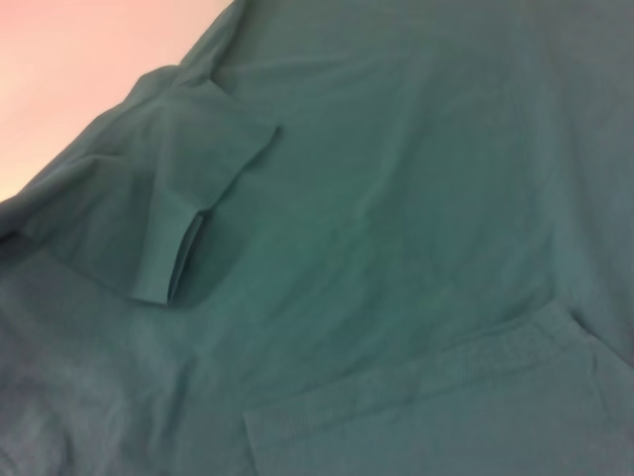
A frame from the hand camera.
Question: How far away does point (x=150, y=394) sit from the point where this was shot? [centimetres] Digits only.
Answer: 33.0

Question: Checking: how far is the folded sleeve at (x=188, y=188) from my camera right now? [centimetres] Digits only.
Answer: 41.3

Question: Find the distance between the shirt at (x=396, y=198) and the camera. [centimetres] Digits only.
Answer: 39.0

